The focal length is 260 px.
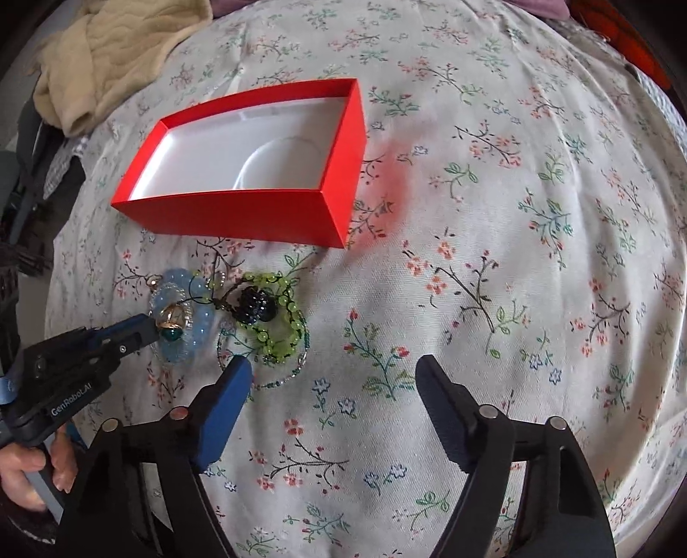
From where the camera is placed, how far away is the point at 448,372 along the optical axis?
12.8 centimetres

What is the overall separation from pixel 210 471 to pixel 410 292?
0.177 m

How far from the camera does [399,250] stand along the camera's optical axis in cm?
14.4

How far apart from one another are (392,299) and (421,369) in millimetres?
49

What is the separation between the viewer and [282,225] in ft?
0.460

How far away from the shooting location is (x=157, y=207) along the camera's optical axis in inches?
5.47

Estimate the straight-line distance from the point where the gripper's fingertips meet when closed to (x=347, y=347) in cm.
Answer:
1.7

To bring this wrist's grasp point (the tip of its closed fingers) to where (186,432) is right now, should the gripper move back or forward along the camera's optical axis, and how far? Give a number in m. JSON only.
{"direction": "back", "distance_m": 0.067}

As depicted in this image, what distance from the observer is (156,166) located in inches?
6.62

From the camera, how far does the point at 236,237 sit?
171 millimetres

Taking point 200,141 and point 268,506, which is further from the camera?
point 200,141

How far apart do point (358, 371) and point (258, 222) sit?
10.0 centimetres

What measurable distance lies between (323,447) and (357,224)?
13.4 cm

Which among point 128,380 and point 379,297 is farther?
point 128,380

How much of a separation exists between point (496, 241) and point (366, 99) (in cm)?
16.2

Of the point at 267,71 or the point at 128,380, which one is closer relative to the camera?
the point at 128,380

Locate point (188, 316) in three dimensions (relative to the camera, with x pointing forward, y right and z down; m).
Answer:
(0.170, -0.108, 0.019)

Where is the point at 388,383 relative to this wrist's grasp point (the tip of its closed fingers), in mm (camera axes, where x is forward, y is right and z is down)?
(3, 27, 13)

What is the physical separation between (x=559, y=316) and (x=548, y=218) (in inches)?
2.56

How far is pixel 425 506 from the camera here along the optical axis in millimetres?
106

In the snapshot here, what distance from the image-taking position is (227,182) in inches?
5.71

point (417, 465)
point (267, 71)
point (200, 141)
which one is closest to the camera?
point (417, 465)

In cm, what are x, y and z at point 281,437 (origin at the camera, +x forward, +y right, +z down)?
(13.6, -3.2, 8.7)

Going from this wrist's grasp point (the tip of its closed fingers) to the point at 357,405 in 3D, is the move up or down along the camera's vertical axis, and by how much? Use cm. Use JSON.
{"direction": "down", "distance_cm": 2.6}

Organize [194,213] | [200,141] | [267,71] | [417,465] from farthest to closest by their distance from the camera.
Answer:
[267,71], [200,141], [194,213], [417,465]

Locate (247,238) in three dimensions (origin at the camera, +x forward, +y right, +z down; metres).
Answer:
(0.170, -0.060, -0.035)

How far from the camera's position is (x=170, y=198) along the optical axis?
124 mm
